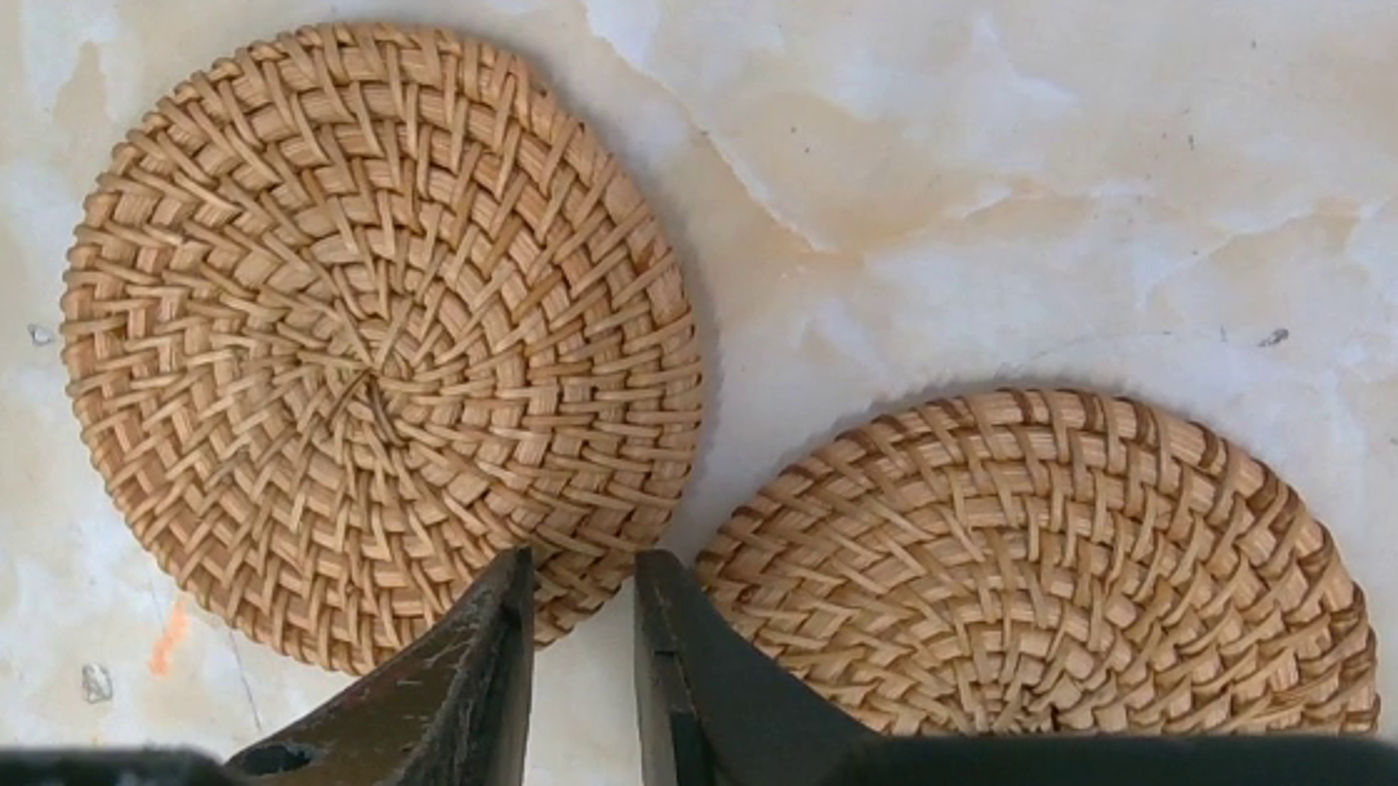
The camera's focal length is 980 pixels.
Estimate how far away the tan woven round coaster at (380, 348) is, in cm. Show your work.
Real span ≈ 9.5 cm
Opposite edges: (74, 399), (680, 285)
Span in pixels = √((680 - 74)² + (399 - 285)²) = 617 px
Distance from the camera = focal length × real span / span in pixels = 980 × 9.5 / 617 = 15.1 cm
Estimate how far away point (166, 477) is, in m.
0.152
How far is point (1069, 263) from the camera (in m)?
0.136
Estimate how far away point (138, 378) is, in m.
0.149
